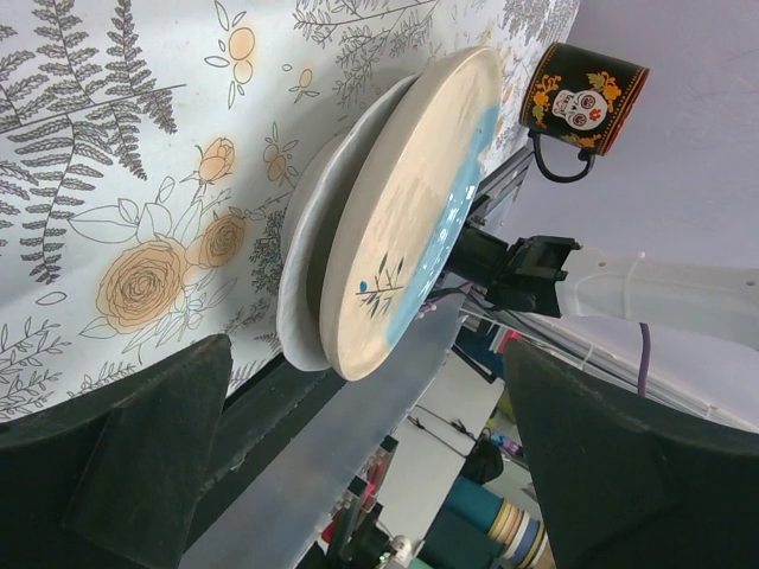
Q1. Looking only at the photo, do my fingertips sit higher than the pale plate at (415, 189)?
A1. no

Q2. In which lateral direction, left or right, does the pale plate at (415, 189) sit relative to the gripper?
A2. right

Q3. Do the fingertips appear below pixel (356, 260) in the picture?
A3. yes

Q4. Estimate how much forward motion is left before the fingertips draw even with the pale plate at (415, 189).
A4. ~11.9 cm

